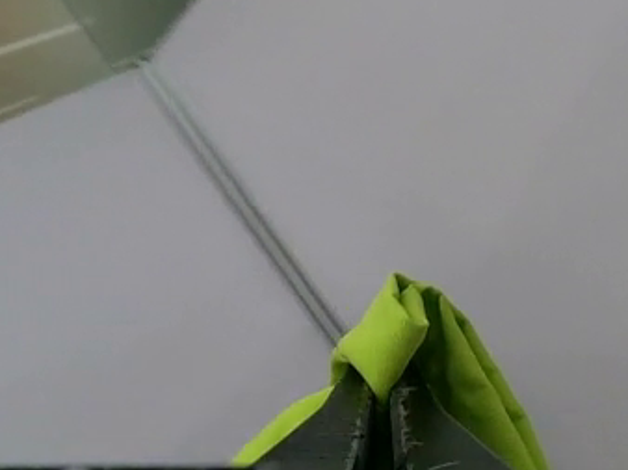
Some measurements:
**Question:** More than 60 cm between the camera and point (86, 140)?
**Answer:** Yep

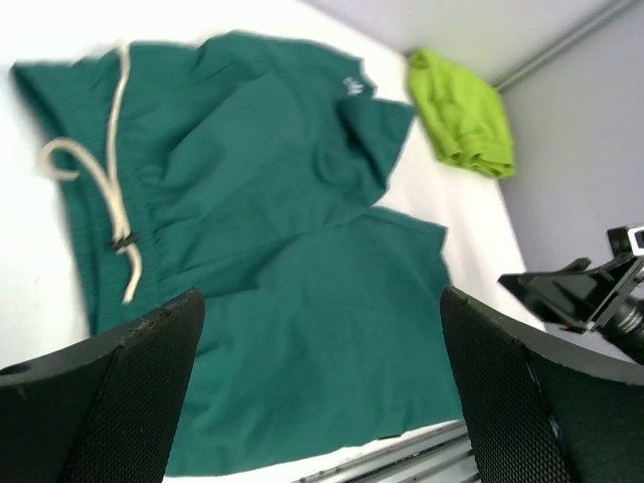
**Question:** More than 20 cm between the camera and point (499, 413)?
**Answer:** Nope

